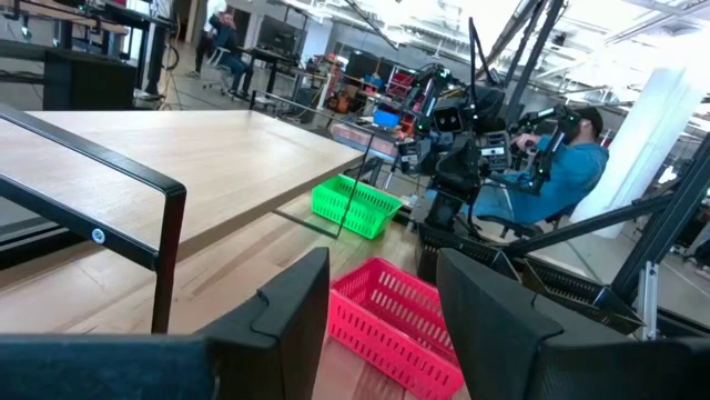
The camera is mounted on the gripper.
### distance camera pixel (433, 165)
I'd estimate 0.6 metres.

### Where along the depth axis is pixel (189, 45), counting from the camera?
Depth: 3.5 metres.

### Which of pixel (259, 181) and pixel (693, 115) is at the front, depth-wise?
Pixel (259, 181) is nearer the lens.

### What's the straight distance from pixel (259, 181) over to pixel (429, 55)?
They're about 3.7 metres apart.

### How much more depth does pixel (429, 55) have than pixel (457, 190)?
The gap is 2.9 metres.

### Not the pixel distance, the real one: how far is pixel (457, 190) from pixel (189, 45)?
The distance is about 3.7 metres.

